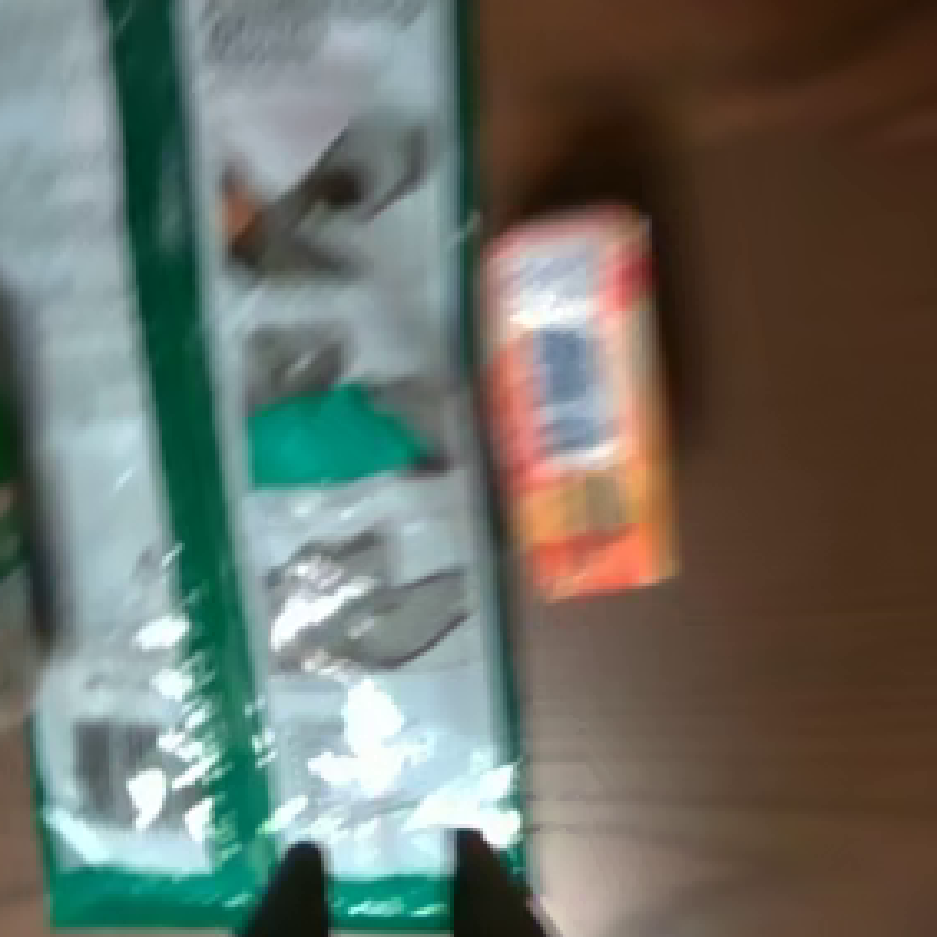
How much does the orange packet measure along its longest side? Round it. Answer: about 7 cm
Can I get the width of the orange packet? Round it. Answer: about 3 cm
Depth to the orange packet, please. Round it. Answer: about 20 cm
